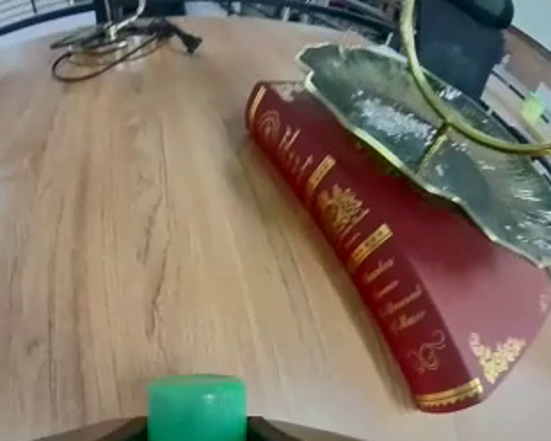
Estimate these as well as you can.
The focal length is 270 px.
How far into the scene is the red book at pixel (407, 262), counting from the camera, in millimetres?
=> Roughly 151 millimetres.
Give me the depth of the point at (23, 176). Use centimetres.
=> Roughly 17.8 centimetres.
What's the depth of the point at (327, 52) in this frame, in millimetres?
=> Roughly 239 millimetres.
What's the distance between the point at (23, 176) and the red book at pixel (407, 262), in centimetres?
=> Roughly 29.9 centimetres.
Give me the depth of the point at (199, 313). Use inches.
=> Roughly 5.8 inches.
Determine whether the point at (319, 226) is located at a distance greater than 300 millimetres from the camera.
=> No.
